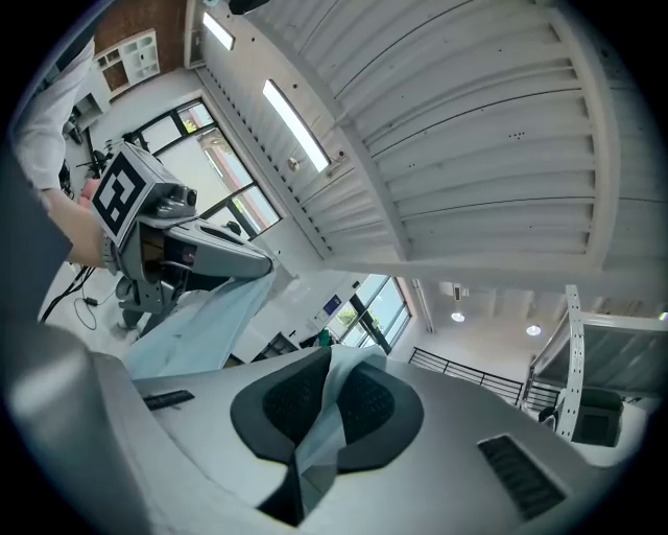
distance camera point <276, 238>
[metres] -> The estimated depth of point <276, 238> from the camera is 2.855 metres.
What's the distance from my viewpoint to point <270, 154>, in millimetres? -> The distance from the camera to point <270, 154> is 2352 millimetres.
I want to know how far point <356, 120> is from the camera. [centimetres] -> The distance between the lens and point <356, 120> is 118.7 centimetres.
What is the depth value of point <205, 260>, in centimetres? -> Measured from the camera, point <205, 260> is 11.8 centimetres away.
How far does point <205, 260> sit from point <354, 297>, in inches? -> Point <205, 260> lies at a distance from point <354, 297> of about 167.1 inches.
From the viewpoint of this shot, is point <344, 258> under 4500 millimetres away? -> Yes.
